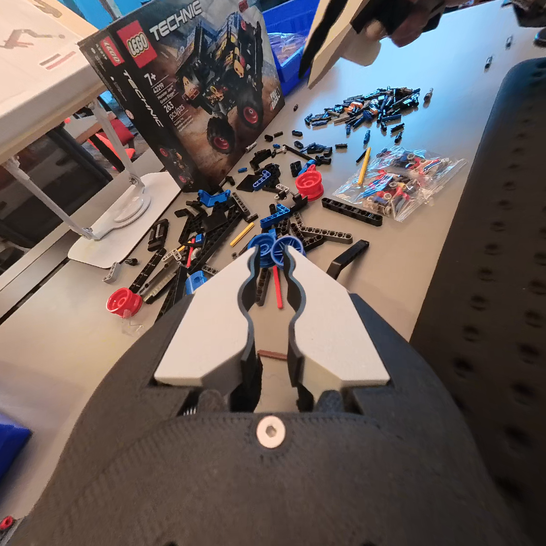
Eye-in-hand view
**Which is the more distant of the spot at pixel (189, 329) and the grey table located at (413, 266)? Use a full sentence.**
Looking at the spot at pixel (189, 329) and the grey table located at (413, 266), the one further back is the grey table located at (413, 266).

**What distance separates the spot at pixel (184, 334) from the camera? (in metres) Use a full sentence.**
The spot at pixel (184, 334) sits 0.076 m from the camera.

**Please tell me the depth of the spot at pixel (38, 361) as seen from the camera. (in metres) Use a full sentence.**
The estimated depth of the spot at pixel (38, 361) from the camera is 0.274 m.

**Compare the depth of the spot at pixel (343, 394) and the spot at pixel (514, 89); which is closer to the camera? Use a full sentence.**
Of the spot at pixel (514, 89) and the spot at pixel (343, 394), the one nearer the lens is the spot at pixel (343, 394).

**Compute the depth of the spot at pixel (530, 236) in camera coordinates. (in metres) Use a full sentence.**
The spot at pixel (530, 236) appears at a camera distance of 0.150 m.

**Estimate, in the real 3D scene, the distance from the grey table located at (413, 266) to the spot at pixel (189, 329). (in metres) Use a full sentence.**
The actual distance between the grey table located at (413, 266) and the spot at pixel (189, 329) is close to 0.182 m.

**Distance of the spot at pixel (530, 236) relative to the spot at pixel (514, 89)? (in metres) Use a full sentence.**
The estimated distance from the spot at pixel (530, 236) to the spot at pixel (514, 89) is 0.202 m.

